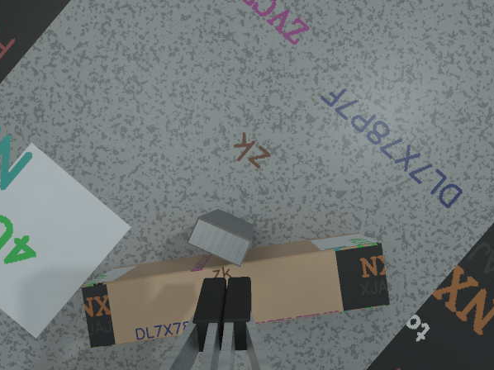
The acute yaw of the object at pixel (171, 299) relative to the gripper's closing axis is 7°.
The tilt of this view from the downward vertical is 2°.
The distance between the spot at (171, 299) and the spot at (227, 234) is 6.0 centimetres.
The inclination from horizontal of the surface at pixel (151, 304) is 0°.
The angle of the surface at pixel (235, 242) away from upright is 90°.
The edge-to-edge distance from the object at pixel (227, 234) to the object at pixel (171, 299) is 0.4 centimetres.
